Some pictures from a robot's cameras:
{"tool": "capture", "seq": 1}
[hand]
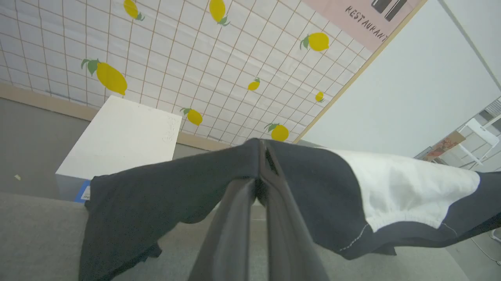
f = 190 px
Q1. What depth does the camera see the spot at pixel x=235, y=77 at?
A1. Roughly 23.4 inches from the viewpoint.

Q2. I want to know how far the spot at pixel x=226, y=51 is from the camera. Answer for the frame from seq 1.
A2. The depth is 21.1 inches.

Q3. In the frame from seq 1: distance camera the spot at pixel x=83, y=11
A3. Roughly 16.8 inches.

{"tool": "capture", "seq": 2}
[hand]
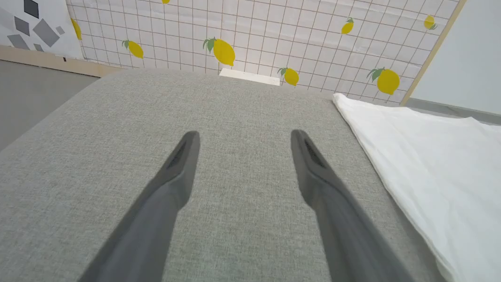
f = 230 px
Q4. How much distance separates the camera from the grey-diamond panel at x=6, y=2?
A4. It's 29.2 inches away.

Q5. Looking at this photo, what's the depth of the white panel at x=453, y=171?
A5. Its depth is about 9.6 inches.

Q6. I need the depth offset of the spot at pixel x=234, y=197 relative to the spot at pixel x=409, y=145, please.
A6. Estimated -3.1 inches.

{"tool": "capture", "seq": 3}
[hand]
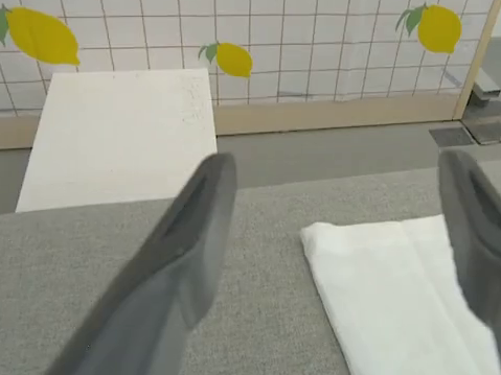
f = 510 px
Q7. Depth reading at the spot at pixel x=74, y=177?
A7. Around 25.2 inches.

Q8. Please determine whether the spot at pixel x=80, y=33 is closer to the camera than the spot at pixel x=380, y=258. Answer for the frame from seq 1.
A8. No.

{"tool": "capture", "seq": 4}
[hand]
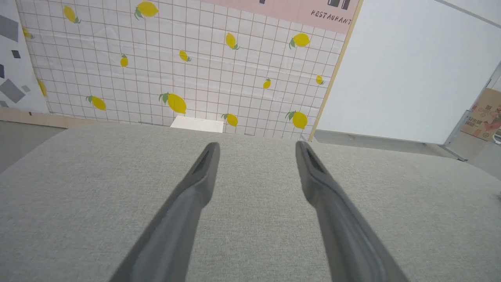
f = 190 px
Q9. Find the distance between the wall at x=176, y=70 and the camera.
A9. About 31.9 inches from the camera.

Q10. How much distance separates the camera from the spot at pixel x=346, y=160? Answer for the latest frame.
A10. About 15.7 inches from the camera.

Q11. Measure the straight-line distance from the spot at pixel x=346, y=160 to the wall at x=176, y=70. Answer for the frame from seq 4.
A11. About 28.8 inches, straight-line.

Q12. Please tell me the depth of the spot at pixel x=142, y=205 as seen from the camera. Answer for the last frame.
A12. The camera is 9.2 inches from the spot at pixel x=142, y=205.

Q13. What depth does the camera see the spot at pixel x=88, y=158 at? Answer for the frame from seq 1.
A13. Looks like 17.3 inches.

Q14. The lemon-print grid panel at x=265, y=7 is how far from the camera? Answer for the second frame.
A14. 28.0 inches or so.

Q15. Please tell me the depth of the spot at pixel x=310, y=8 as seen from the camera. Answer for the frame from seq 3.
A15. It's 29.3 inches away.

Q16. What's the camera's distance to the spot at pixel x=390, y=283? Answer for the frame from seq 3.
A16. 10.7 inches from the camera.

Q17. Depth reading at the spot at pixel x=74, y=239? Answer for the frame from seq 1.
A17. I'd estimate 7.2 inches.

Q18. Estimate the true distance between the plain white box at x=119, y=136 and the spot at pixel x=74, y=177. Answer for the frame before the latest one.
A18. I'd say 3.3 inches.

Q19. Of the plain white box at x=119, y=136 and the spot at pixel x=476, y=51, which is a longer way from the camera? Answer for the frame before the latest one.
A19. The more distant is the spot at pixel x=476, y=51.

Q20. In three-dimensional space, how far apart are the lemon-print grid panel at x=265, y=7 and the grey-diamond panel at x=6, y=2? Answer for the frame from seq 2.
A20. Approximately 39.1 inches.

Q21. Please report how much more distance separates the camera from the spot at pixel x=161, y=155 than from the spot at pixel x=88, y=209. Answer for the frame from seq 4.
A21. Around 4.1 inches deeper.

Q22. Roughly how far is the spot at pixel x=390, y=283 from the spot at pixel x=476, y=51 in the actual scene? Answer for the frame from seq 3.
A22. About 27.8 inches.

